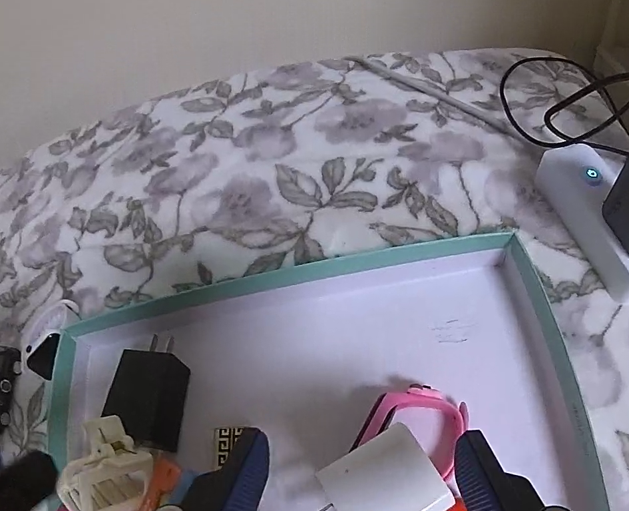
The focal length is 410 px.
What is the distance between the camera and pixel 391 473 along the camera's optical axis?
0.14 m

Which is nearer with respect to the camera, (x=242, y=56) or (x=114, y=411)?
(x=114, y=411)

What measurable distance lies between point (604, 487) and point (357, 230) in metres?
0.20

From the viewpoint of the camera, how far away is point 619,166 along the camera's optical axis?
0.862 ft

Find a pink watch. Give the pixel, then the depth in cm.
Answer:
[417,413], 19.1 cm

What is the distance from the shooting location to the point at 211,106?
0.40 meters

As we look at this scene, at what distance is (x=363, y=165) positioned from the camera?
299 mm

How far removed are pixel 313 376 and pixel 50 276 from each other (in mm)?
258

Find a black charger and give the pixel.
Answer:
(148,396)

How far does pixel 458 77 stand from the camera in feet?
1.18

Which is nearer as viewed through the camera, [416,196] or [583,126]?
[416,196]

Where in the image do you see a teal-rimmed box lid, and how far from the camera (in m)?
[550,320], 0.181 m

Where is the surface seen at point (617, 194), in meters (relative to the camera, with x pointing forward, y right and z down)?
(0.187, 0.170, -0.044)

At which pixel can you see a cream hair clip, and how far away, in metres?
(108, 480), 0.157 metres

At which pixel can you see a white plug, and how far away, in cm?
[384,490], 13.2 cm

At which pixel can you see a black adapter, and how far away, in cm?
(617, 220), 19.3 cm

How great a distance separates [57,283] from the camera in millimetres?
302

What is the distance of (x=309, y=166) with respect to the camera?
0.31 meters

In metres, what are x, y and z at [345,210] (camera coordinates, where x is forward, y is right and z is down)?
(0.275, 0.021, -0.031)

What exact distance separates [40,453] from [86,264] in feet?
0.72

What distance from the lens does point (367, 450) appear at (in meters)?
0.14

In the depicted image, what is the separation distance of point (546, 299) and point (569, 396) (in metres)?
0.05
